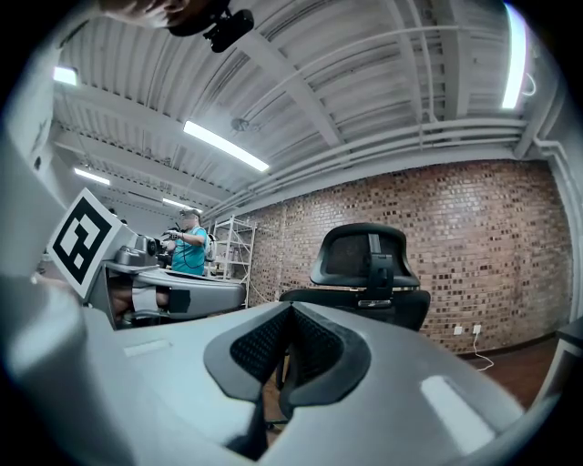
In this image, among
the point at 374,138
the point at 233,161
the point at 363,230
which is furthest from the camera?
the point at 233,161

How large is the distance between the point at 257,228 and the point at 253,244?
14.37 inches

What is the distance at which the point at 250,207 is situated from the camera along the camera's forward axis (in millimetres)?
3521

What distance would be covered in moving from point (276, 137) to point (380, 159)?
5.253ft

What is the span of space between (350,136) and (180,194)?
5.053 meters

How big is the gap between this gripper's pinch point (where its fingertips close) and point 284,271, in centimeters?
230.2

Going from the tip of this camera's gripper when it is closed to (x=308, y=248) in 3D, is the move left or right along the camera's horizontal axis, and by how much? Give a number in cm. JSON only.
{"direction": "right", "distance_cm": 23.5}

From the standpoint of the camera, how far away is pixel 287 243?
2427 millimetres

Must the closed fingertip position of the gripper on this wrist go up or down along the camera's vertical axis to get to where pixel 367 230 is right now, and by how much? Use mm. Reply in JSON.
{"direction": "up", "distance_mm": 63}

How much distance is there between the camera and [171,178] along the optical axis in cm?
250.1

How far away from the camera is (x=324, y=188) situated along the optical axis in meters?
2.190

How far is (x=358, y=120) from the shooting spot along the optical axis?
1.435m

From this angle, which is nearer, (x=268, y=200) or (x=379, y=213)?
(x=379, y=213)

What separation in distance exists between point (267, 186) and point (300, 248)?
1384 millimetres

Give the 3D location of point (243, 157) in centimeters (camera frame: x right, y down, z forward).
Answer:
(-64.7, -99.7, 158.3)

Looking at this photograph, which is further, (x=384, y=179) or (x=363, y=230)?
(x=384, y=179)

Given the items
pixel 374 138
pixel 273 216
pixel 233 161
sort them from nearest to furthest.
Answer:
pixel 374 138, pixel 233 161, pixel 273 216

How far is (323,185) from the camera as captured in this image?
7.236 ft

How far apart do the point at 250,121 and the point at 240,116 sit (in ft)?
0.474

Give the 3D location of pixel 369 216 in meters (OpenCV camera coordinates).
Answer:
(0.987, -0.235, 1.659)

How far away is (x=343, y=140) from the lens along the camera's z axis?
1788 millimetres

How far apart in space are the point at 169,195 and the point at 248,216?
122.97 inches

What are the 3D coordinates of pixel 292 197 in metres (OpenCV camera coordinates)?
(-0.018, -0.698, 2.601)

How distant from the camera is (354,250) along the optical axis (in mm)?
362

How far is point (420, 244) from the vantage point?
1208mm

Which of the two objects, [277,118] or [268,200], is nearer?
[277,118]

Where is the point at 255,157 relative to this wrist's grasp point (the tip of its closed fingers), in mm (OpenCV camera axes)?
(-488, -1040, 1506)
